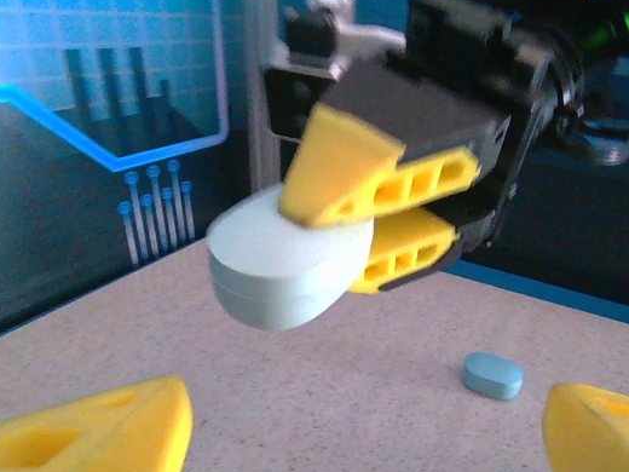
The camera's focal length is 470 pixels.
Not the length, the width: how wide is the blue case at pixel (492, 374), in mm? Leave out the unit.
60
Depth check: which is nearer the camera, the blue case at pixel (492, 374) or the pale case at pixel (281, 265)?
pale case
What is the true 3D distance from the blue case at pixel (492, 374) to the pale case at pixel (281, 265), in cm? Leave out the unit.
39.5
